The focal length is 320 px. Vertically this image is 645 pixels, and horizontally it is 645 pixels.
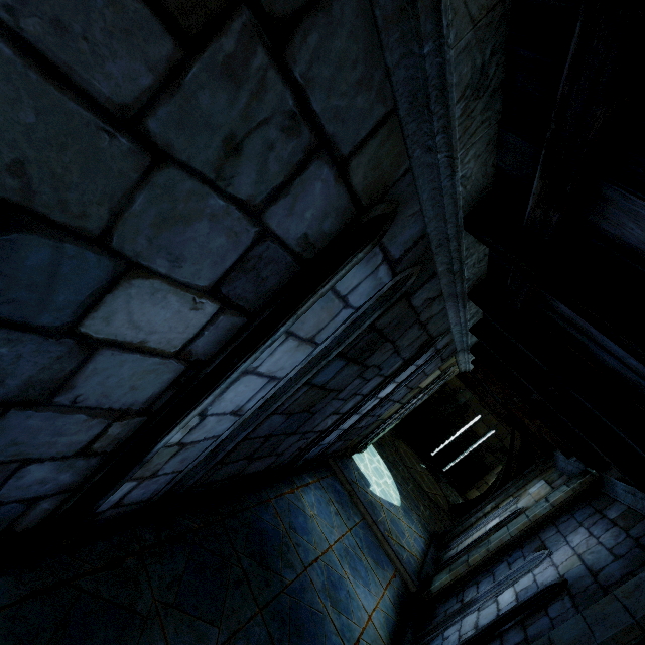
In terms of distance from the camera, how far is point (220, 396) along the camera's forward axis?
2510 mm

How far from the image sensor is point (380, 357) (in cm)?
417

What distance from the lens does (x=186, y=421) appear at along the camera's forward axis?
2463 mm

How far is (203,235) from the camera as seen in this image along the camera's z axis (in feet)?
4.63

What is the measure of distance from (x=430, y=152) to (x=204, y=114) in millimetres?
1261

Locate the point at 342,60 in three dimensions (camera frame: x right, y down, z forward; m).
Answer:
(0.07, -0.98, 1.21)

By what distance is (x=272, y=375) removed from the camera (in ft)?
9.07

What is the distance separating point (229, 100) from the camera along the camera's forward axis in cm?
109

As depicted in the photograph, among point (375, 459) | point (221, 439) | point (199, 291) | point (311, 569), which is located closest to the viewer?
point (199, 291)

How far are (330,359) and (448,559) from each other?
7200 mm

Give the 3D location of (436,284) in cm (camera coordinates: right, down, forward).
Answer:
(123, -41, 346)

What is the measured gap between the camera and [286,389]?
10.5 ft

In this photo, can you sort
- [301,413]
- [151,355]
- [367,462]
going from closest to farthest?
[151,355]
[301,413]
[367,462]

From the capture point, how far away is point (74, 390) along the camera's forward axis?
1622mm

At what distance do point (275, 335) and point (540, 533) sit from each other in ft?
20.0

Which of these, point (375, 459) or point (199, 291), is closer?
point (199, 291)

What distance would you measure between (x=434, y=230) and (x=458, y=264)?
74cm

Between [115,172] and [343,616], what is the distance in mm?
5813

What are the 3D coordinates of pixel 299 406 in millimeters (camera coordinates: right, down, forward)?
(-264, 980, 3756)

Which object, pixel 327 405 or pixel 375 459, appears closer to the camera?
pixel 327 405

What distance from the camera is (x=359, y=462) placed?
358 inches

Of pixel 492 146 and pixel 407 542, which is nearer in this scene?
pixel 492 146

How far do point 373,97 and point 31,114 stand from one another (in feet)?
3.96
